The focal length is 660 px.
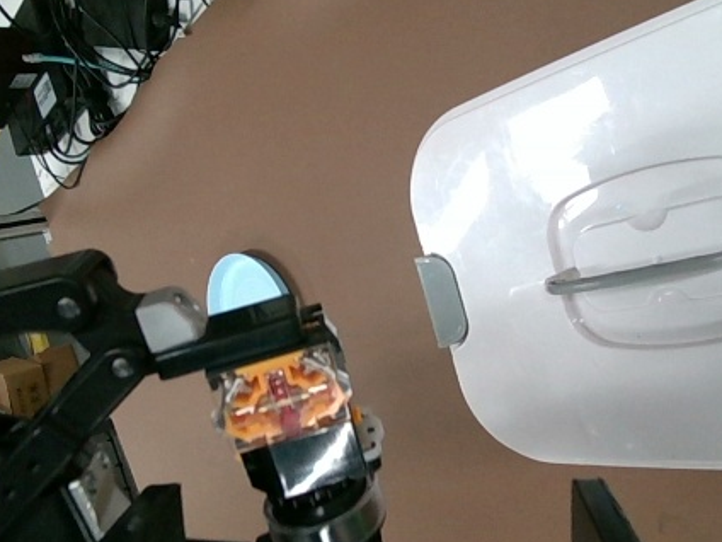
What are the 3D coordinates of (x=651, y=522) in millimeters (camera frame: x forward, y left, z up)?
(538, -245, -212)

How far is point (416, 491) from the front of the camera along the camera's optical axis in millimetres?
739

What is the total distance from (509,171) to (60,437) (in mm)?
273

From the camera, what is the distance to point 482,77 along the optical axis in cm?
56.3

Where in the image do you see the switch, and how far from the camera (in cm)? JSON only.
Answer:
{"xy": [290, 423], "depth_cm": 24.9}

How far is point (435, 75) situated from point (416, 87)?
25mm

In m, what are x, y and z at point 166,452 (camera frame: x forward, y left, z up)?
(1.173, 0.332, -0.311)

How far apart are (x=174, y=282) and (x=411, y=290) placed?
1.551 ft

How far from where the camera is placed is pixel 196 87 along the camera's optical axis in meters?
0.868

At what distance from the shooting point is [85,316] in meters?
0.248

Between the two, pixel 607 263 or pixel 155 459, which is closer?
pixel 607 263

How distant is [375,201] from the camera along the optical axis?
68.7 cm

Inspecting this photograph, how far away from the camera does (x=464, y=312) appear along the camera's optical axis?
441 mm

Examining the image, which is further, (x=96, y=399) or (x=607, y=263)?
(x=607, y=263)

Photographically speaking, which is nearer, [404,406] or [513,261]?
[513,261]

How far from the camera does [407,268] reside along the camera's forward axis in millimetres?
673

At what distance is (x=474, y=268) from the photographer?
42.8 centimetres

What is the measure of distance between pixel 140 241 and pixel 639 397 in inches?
34.24
